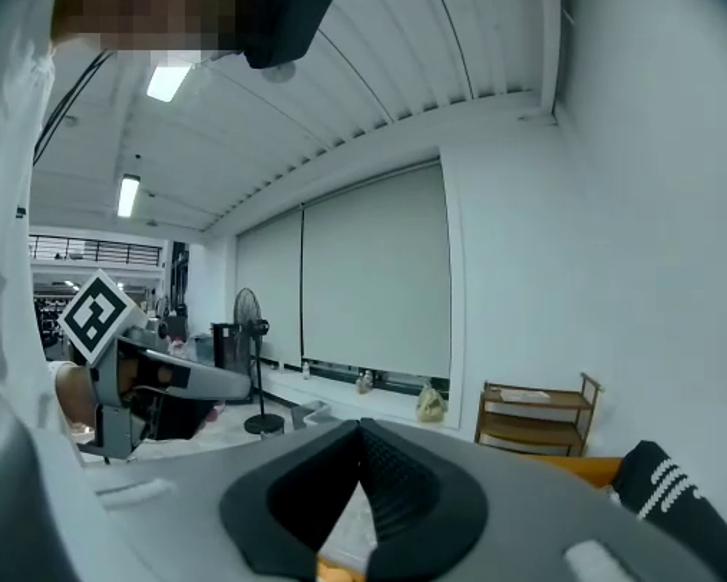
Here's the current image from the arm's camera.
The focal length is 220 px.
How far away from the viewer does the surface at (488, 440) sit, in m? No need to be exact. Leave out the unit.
1.3
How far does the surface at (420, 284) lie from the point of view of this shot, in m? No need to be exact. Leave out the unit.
1.8
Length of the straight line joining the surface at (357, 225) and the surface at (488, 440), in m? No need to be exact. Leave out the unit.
2.2
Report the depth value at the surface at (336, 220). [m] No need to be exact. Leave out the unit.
2.4
